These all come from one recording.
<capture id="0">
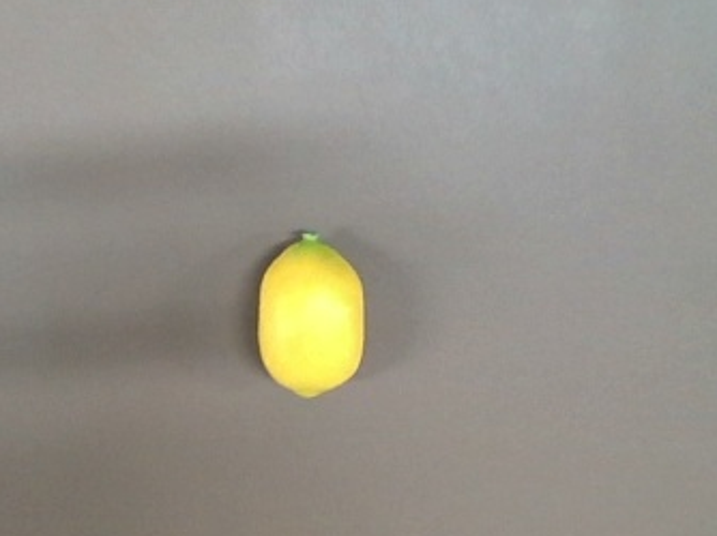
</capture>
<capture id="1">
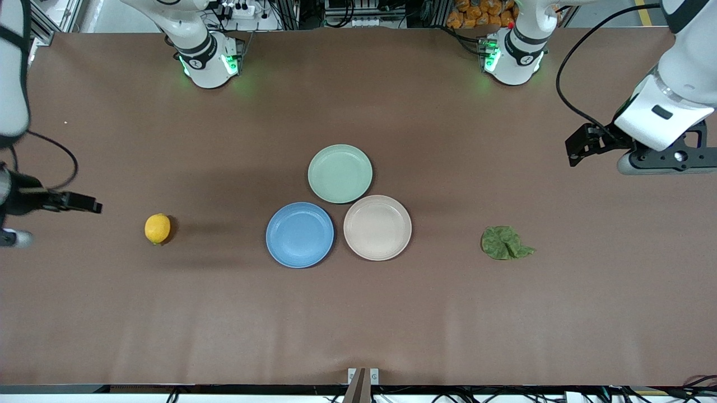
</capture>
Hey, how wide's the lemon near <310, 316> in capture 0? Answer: Somewhere near 6.0 cm.
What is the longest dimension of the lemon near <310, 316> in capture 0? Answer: That's around 9.1 cm.
